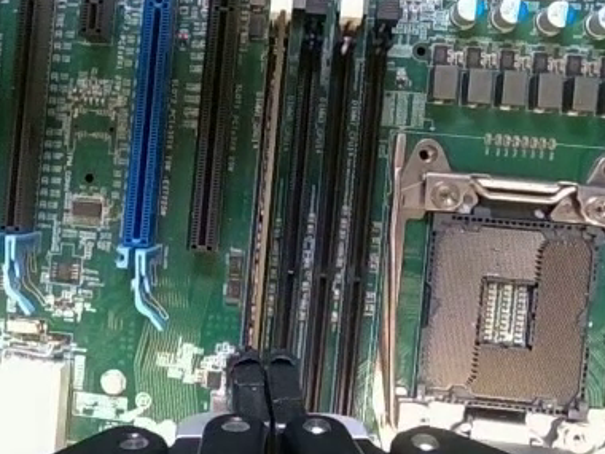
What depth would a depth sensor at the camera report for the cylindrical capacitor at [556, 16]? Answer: Its depth is about 18.5 cm.
